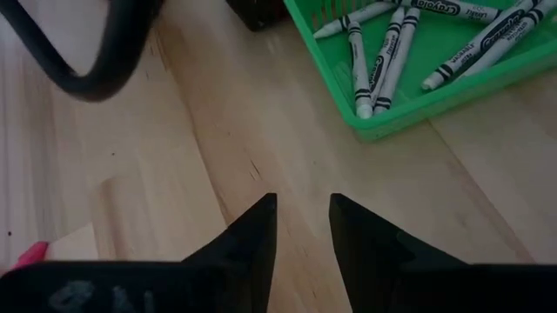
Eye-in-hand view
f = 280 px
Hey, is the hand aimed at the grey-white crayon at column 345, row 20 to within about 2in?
no
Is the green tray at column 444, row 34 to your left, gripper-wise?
no
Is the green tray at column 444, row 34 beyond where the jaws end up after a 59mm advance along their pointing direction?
yes
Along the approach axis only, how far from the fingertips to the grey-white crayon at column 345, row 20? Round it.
11cm
